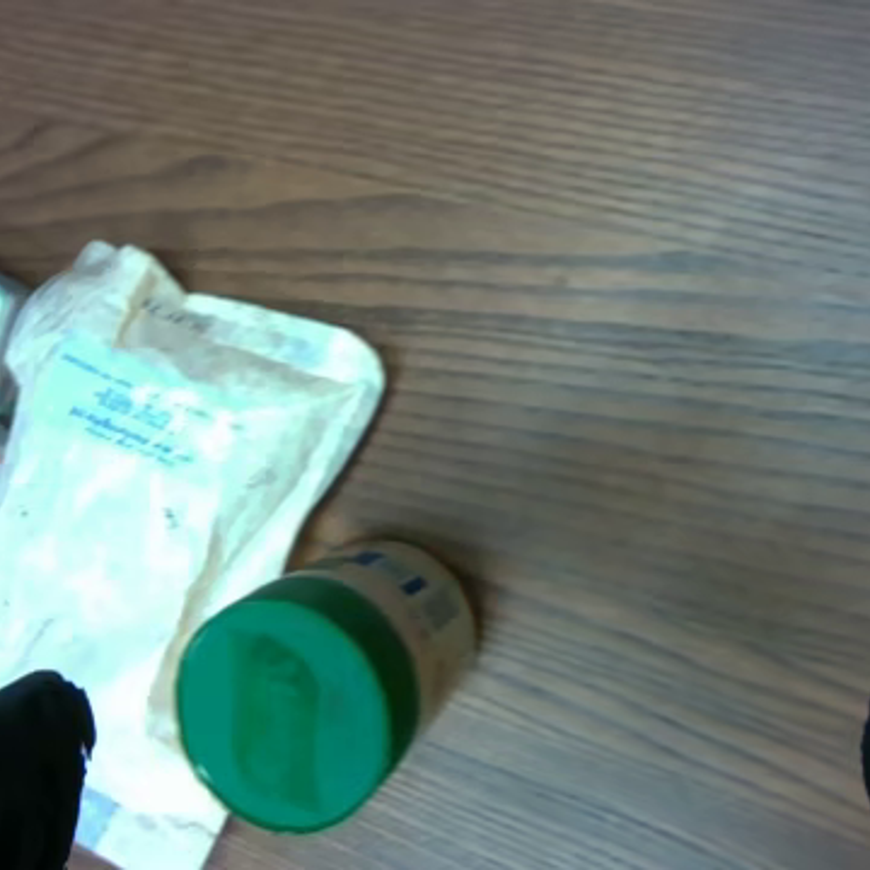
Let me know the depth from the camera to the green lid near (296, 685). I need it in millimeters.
Its depth is about 207 millimeters.
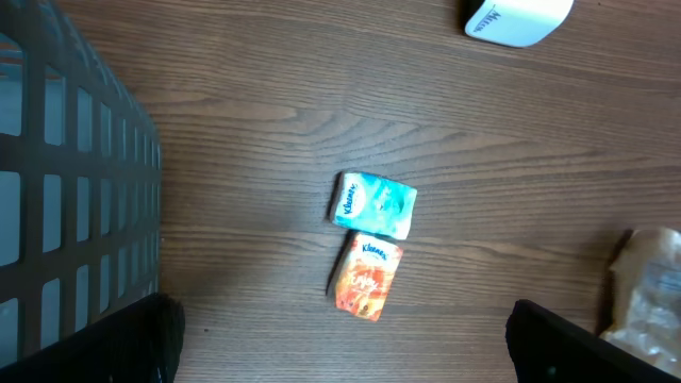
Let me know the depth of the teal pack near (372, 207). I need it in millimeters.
Its depth is about 327 millimeters.
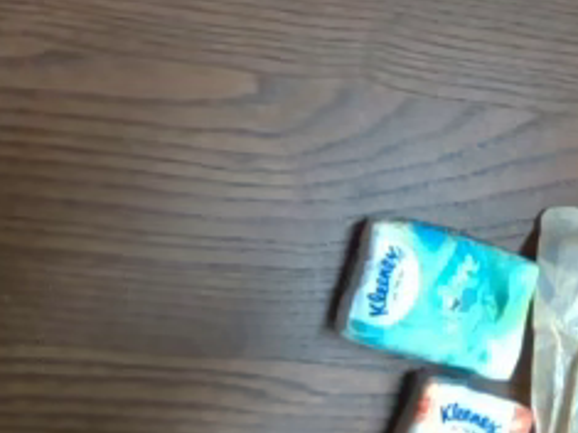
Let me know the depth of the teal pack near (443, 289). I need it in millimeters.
Its depth is about 328 millimeters.
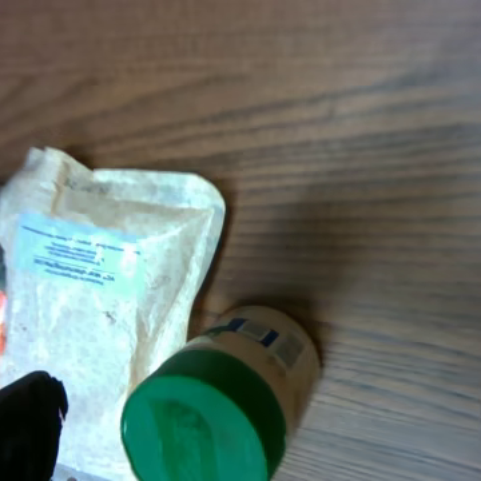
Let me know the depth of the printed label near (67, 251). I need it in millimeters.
Its depth is about 229 millimeters.
